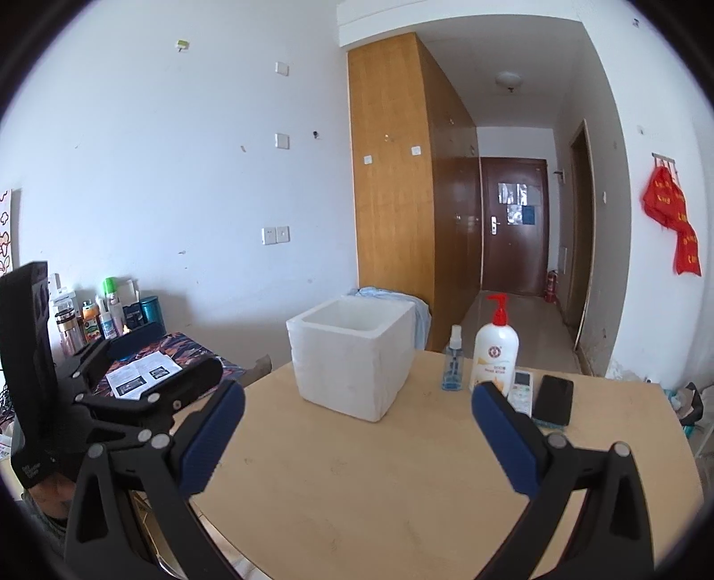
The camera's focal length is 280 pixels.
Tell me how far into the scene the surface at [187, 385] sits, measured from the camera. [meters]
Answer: 0.121 meters.
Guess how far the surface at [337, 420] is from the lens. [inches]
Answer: 17.4 inches.
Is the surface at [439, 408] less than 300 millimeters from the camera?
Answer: No.
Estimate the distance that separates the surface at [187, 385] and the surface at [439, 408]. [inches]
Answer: 17.1 inches.
